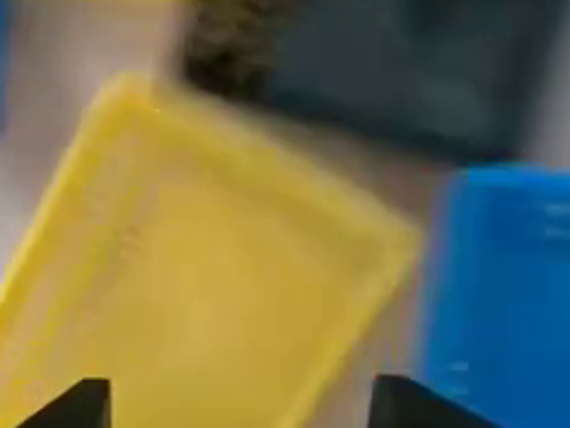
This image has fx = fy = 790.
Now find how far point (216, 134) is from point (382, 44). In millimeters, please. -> Roughly 69 mm in a straight line.
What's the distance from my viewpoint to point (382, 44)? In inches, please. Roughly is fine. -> 11 in from the camera.
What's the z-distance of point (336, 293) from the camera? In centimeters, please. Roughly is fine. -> Estimated at 28 cm.
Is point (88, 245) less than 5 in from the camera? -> no
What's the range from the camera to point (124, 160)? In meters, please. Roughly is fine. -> 0.31 m, roughly.
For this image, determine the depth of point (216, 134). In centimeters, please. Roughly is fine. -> That's 30 cm.
